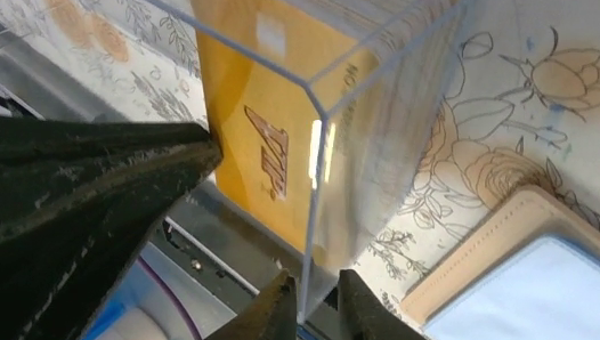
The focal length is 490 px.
i need the depth for the point at (201,270)
[centimeters] A rough figure will do. Number only.
38
How far apart are the point at (114,6) and the point at (277,300) in real space, point to point? [centimeters] A rough figure will do. Number only.
19
The point at (542,239) to the point at (573,291), how far? [centimeters] A rough figure will do. Number only.
2
Which has the lower depth value, the point at (114,6) or the point at (277,300)?
point at (277,300)
What's the depth of the point at (573,291) in this frame? [centimeters] A rough figure will do. Number only.
14
Report the depth value at the point at (590,126). [centimeters] A rough figure will do. Number only.
12
How far apart, point to point, are the point at (240,89) and the point at (201,270)? [centimeters] A rough figure will do. Number only.
28
does the point at (542,239) exceed 9.6 cm in distance from the camera
Yes.
